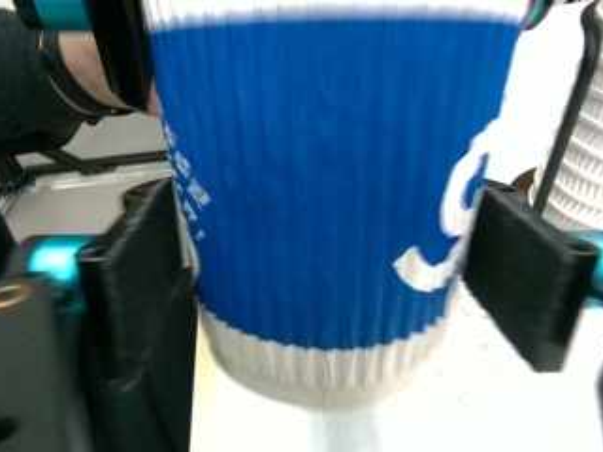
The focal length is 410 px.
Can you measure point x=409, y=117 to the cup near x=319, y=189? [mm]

Looks like 18 mm.

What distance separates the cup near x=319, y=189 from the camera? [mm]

It's roughly 68 mm from the lens.

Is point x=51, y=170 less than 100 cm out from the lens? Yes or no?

no

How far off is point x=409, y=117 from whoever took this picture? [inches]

Roughly 2.6 in.

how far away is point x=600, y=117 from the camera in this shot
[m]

Close to 0.208 m.

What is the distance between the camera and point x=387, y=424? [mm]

It's roughly 195 mm from the lens.

